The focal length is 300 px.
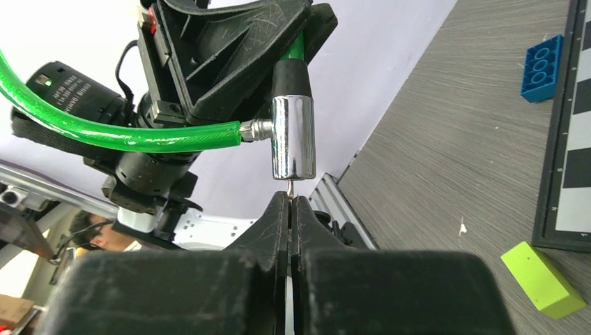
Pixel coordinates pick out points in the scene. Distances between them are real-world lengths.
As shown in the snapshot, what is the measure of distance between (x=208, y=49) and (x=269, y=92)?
0.05 metres

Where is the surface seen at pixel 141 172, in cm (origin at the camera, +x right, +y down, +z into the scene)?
(-12.2, 0.3, 23.6)

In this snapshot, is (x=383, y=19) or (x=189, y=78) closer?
(x=189, y=78)

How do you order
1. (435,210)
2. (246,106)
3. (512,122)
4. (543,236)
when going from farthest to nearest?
(435,210) > (512,122) > (543,236) > (246,106)

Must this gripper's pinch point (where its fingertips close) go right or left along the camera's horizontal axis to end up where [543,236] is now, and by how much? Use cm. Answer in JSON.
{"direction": "right", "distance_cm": 20.2}

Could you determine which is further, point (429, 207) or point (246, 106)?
point (429, 207)

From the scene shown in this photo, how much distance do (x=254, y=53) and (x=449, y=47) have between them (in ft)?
1.58

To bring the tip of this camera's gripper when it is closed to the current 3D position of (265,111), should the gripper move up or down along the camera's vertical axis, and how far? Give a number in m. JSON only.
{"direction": "up", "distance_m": 0.051}

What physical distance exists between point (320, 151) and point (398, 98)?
0.685 feet

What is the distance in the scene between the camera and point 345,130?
2.283 feet

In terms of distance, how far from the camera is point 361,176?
0.58 metres

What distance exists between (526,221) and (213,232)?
1.267 ft

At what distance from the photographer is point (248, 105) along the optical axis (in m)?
0.17

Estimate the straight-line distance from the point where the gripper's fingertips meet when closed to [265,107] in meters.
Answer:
0.06

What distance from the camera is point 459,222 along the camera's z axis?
0.34m

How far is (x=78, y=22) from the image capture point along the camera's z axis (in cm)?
53.6

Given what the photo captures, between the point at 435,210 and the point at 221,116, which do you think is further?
the point at 435,210

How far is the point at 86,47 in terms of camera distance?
1.806 ft

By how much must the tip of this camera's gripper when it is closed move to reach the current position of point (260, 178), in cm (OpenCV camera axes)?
(-8.3, 0.6, 55.8)

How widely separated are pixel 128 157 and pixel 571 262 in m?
0.36

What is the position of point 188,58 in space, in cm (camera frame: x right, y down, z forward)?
(-6.4, -6.5, 17.7)

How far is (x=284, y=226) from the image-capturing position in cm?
10.1

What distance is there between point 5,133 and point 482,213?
779mm

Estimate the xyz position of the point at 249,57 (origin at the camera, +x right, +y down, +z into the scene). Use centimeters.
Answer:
(-2.4, -5.6, 15.3)

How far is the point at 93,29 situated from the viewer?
54.4cm

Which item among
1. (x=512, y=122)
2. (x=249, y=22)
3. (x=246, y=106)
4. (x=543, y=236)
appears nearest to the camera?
(x=249, y=22)

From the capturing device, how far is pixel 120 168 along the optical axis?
0.794 ft
